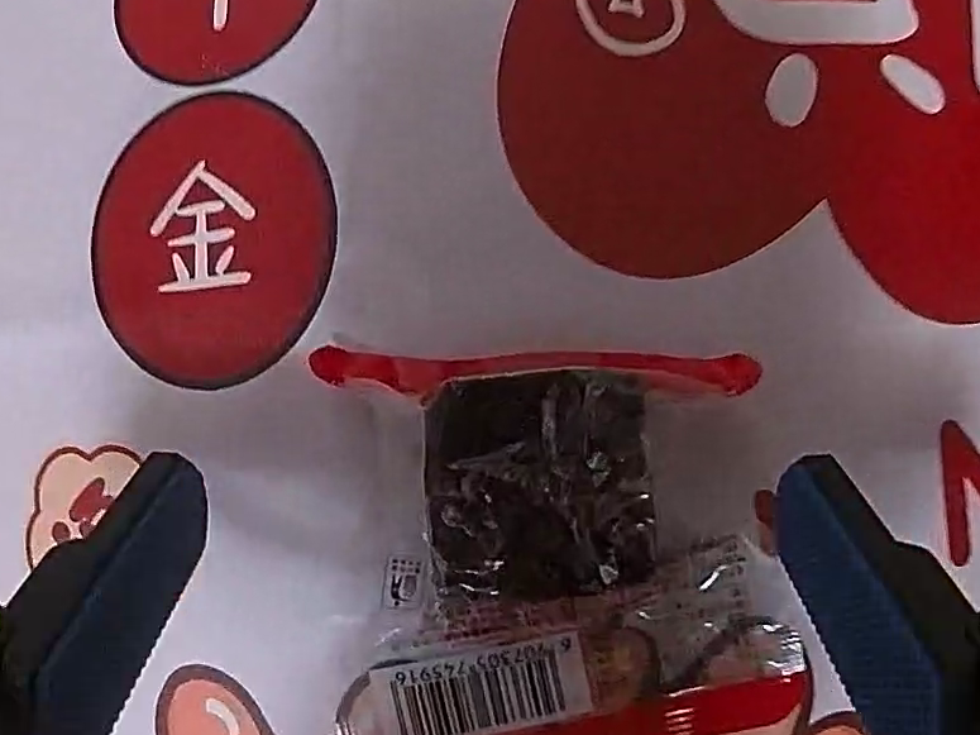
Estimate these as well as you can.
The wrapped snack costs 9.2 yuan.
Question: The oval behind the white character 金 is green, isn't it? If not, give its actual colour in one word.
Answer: Red

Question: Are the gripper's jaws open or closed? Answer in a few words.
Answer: Open, with a gap between them

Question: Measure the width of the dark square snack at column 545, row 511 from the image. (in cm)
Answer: About 3.7 cm across.

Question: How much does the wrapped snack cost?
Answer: The wrapped snack costs 9.2 yuan.

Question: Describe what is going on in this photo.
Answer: A dark, square item in a clear wrapper with a barcode label lies on a white surface printed with red shapes, cartoon pictures and Chinese writing. Two blue and black gripper jaws reach in from the lower left and right, on either side of the wrapped item.

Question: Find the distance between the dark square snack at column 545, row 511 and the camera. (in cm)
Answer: That's 12.1 cm.

